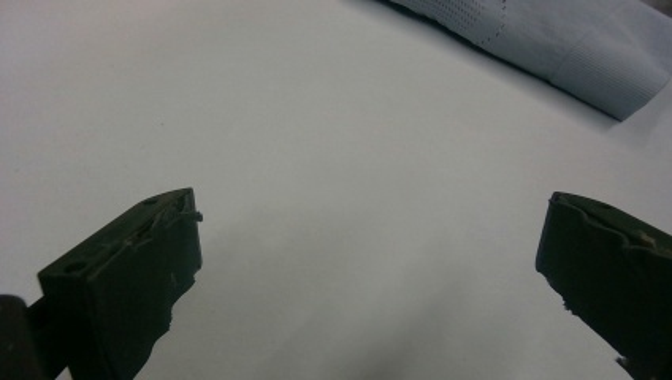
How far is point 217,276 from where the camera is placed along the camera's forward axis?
0.485ft

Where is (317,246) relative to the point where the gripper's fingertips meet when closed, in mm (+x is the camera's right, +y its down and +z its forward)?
(-18, 18, 46)

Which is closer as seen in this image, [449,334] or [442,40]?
[449,334]

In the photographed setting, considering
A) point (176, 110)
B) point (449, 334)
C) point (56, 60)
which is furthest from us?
point (56, 60)

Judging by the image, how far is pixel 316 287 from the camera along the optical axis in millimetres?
148

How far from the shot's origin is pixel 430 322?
0.142 metres

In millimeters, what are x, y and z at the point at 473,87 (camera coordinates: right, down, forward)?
(97, -73, 243)

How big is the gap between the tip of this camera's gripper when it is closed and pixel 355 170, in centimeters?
7.8

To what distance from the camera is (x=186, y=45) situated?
25.3cm

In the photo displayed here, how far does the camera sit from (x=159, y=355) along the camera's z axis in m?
0.127

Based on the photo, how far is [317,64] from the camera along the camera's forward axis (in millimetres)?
248

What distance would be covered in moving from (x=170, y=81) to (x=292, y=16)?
121 mm

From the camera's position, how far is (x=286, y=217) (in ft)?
0.552

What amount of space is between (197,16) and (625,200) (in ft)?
1.061

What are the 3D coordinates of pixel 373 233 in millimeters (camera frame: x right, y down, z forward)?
(18, 21, 166)

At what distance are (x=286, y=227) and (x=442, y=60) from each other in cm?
18.4

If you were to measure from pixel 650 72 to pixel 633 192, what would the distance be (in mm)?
83

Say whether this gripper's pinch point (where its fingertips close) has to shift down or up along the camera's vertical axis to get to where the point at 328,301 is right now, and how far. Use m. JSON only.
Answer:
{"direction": "down", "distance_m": 0.039}

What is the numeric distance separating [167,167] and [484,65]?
23.3 cm

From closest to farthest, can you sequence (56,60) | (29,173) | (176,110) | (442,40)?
(29,173) → (176,110) → (56,60) → (442,40)

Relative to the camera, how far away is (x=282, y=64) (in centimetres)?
24.6

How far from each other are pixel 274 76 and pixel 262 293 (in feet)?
0.501

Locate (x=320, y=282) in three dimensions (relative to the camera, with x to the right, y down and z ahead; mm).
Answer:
(-7, 40, 149)

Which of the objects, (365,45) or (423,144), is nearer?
(423,144)

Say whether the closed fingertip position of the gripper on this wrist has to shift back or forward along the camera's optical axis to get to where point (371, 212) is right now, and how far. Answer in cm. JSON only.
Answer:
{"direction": "forward", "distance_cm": 6.0}

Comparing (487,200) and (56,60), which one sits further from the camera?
(56,60)

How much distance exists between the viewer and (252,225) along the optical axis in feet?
0.539
